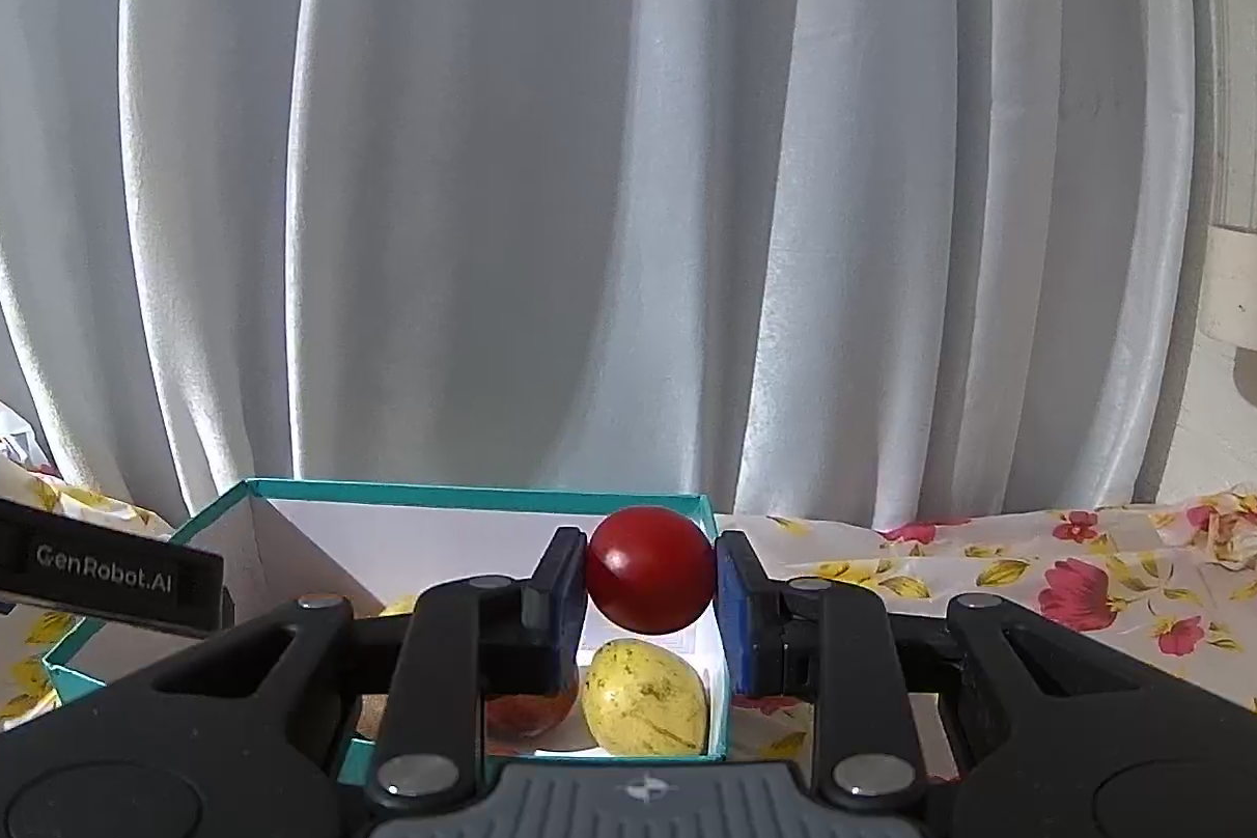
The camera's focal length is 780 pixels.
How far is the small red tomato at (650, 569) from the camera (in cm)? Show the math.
Real size ~ 2.3 cm
Edge pixels: (650, 506), (650, 634)
Size in the image = 634 - 506 = 128 px
Depth = focal length * real size / size in the image = 780 * 2.3 / 128 = 14.0 cm
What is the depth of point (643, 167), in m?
0.523
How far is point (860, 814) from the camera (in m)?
0.053
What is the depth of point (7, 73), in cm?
40.8
